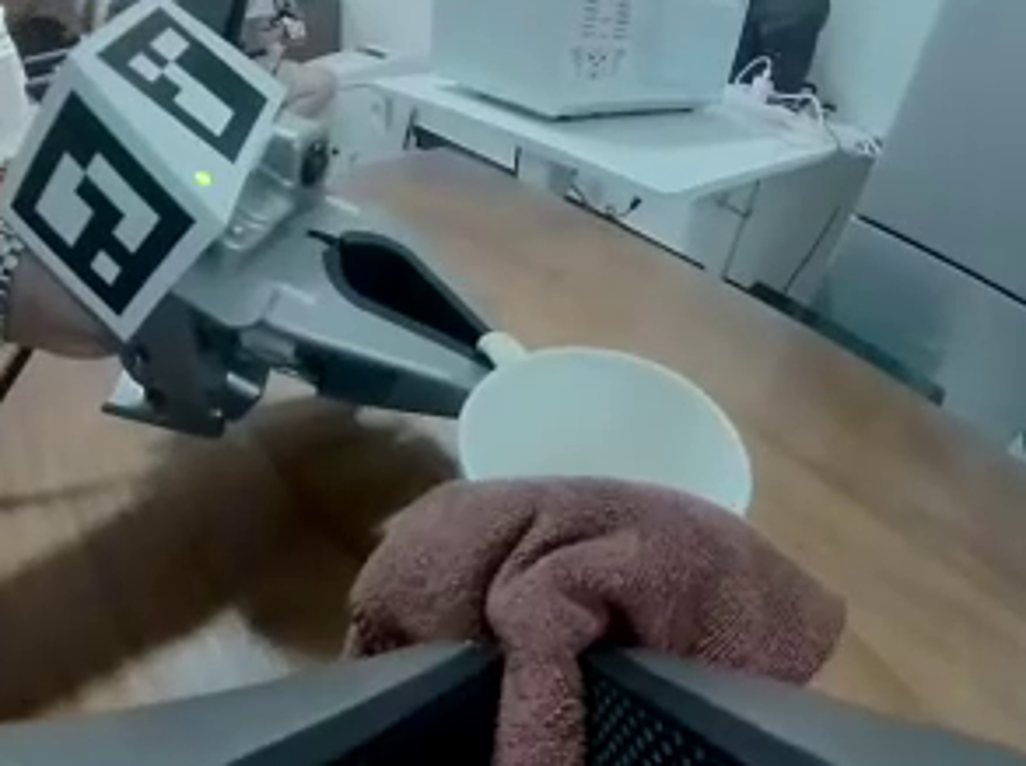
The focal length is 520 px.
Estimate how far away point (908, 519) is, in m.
0.279
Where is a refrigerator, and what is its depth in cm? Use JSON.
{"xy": [950, 281], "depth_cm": 82.0}
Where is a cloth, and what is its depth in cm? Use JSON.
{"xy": [548, 571], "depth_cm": 10.4}
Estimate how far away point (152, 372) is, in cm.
17.5
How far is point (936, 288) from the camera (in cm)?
84.2
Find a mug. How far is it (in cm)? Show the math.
Pixel: (625, 435)
Endpoints: (469, 403), (739, 439)
Apparent size = √((739 - 469)² + (439 - 403)²) = 272 px
Real size ≈ 8.3 cm
Distance from the camera = focal length × real size / apparent size = 520 × 8.3 / 272 = 15.9 cm
